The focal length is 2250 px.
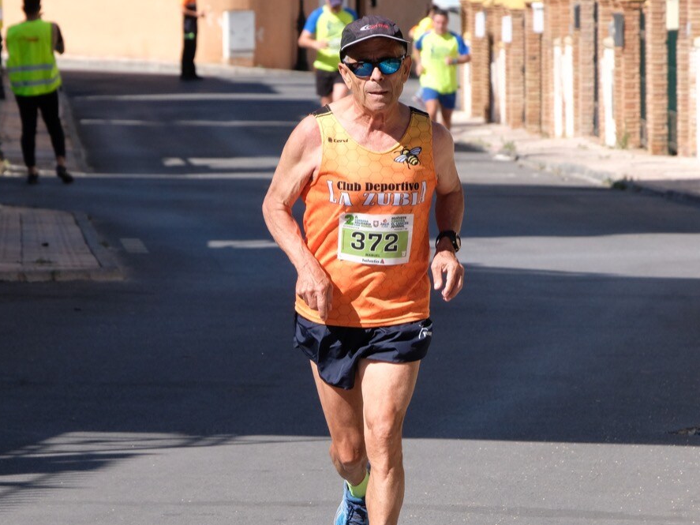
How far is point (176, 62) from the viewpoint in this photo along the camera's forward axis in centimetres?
6298

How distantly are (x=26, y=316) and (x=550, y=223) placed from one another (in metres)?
8.83

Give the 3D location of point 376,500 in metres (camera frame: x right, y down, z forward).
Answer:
(0.08, 0.72, 6.78)

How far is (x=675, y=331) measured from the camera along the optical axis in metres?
13.7

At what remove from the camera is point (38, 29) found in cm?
2446

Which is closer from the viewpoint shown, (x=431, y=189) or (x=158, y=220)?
(x=431, y=189)

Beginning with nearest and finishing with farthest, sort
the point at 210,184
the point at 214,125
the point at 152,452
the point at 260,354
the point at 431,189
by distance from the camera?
1. the point at 431,189
2. the point at 152,452
3. the point at 260,354
4. the point at 210,184
5. the point at 214,125

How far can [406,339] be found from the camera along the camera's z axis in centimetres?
674

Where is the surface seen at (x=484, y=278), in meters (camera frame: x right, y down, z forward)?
(1.00, 0.12, 16.78)

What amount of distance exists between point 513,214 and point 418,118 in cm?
1607

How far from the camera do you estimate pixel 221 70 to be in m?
60.4

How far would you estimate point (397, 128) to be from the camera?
6.81m

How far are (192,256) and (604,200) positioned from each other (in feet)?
25.9

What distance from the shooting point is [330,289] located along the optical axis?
6.70 m

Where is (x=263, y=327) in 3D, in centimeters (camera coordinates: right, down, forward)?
(-53, 39, 1367)

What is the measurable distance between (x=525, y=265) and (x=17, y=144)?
15.4m

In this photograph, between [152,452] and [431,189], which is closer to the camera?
[431,189]

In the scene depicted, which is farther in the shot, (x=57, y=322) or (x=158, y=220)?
(x=158, y=220)

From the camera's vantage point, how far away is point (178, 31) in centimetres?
6278

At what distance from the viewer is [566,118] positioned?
1443 inches

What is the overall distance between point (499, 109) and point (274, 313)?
27348mm

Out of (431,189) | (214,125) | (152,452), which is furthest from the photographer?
(214,125)

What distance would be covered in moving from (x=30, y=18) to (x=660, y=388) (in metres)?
14.6
